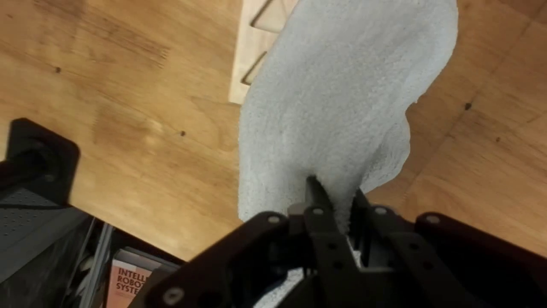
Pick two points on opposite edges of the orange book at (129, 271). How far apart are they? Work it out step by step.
True span ≈ 11.3 cm
Opposite edges: (115, 253), (141, 286)
Span in the image = sqrt((141 - 115)^2 + (286 - 253)^2) = 42 px
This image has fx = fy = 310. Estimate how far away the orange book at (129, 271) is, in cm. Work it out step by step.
Distance from the camera = focal length * true span / span in the image = 310 * 11.3 / 42 = 83.4 cm
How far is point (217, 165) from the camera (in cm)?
32.9
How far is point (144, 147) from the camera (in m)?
0.332
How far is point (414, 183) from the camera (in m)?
0.304
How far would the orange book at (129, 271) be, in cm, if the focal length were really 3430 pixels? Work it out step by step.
Distance from the camera = focal length * true span / span in the image = 3430 * 11.3 / 42 = 922.8 cm
